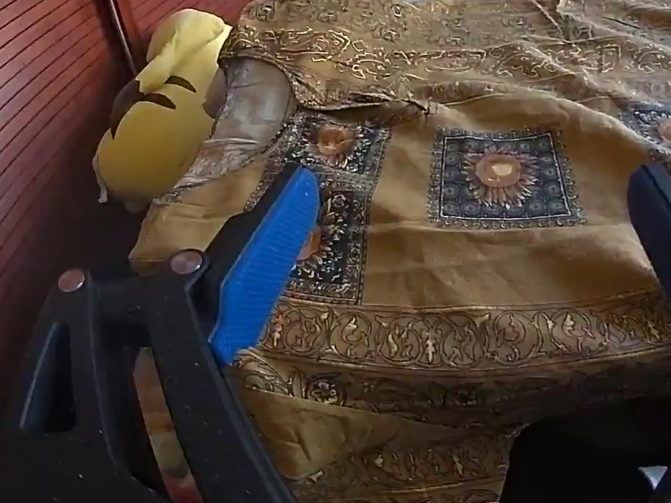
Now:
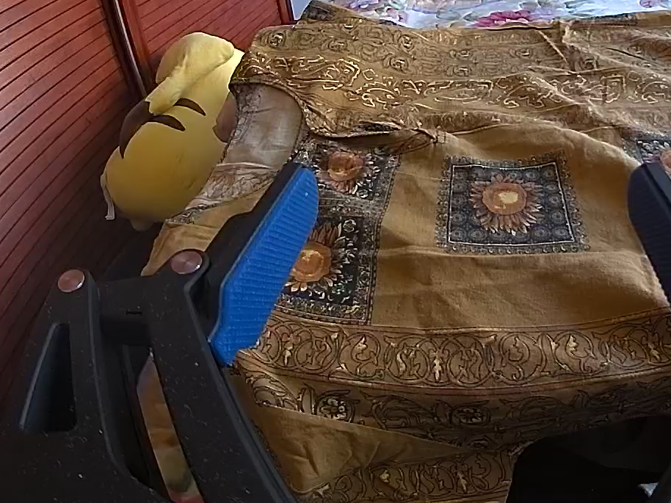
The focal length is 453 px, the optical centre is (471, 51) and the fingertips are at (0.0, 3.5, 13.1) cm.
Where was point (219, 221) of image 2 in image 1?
[207, 202]
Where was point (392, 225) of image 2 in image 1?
[382, 200]
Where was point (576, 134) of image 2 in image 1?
[571, 104]
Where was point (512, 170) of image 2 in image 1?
[506, 142]
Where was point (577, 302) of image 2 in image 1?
[574, 279]
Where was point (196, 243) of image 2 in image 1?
[190, 233]
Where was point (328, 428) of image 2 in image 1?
[319, 412]
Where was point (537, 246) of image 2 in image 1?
[532, 220]
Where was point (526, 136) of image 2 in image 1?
[519, 107]
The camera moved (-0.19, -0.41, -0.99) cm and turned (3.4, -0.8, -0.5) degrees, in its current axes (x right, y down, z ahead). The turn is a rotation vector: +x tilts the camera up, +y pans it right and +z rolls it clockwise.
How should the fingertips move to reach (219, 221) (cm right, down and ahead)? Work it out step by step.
Same point in image 1: (207, 202)
Lens distortion: too large to triangulate
Estimated depth ≈ 27.5 cm
Right of the camera ≈ -18.4 cm
Down from the camera ≈ 12.4 cm
From the fingertips = (right, down, depth) - fingertips = (-18.4, 12.4, 27.5) - (0.0, 3.5, 13.1) = (-18.4, 8.9, 14.4) cm
Between the fingers? no
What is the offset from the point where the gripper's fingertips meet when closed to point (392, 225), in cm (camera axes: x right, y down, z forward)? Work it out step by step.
Same point in image 1: (382, 200)
Lens distortion: small
Corrected for the turn = (382, 200) rotated by (-3.4, 0.8, 0.5) degrees = (385, 229)
Disparity in x = 385 - 392 = -7 px, too small to triangulate
Estimated depth ≈ 28.1 cm
Right of the camera ≈ -5.3 cm
Down from the camera ≈ 11.6 cm
From the fingertips = (right, down, depth) - fingertips = (-5.3, 11.6, 28.1) - (0.0, 3.5, 13.1) = (-5.3, 8.1, 15.0) cm
Between the fingers? no
